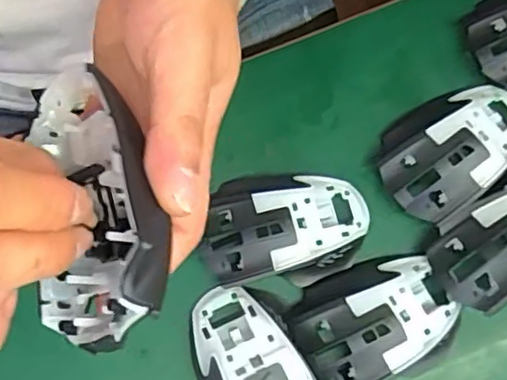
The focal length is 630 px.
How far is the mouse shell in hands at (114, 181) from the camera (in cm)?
25.9
